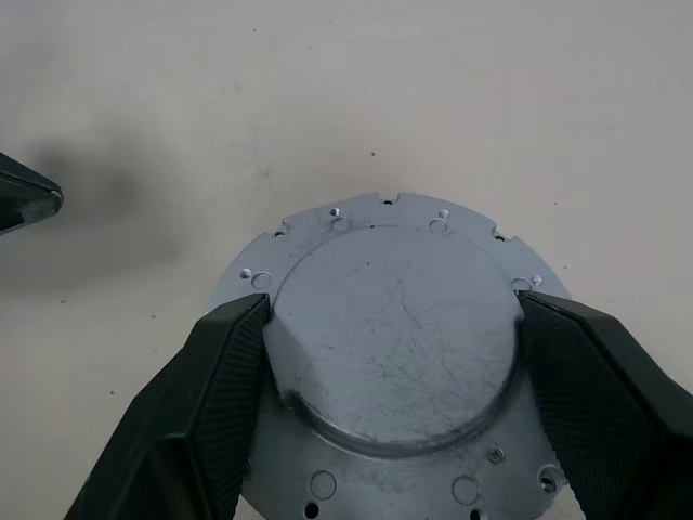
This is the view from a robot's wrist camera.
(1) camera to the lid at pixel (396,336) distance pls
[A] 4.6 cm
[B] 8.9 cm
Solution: B
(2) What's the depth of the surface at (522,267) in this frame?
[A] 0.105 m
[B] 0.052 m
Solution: A
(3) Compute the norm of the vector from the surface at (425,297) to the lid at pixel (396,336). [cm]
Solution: 1.2 cm
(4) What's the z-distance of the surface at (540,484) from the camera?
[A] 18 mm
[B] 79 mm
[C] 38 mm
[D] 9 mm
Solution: B
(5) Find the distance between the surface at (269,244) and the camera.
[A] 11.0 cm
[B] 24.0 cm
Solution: A
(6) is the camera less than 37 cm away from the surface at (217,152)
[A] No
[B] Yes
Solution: B
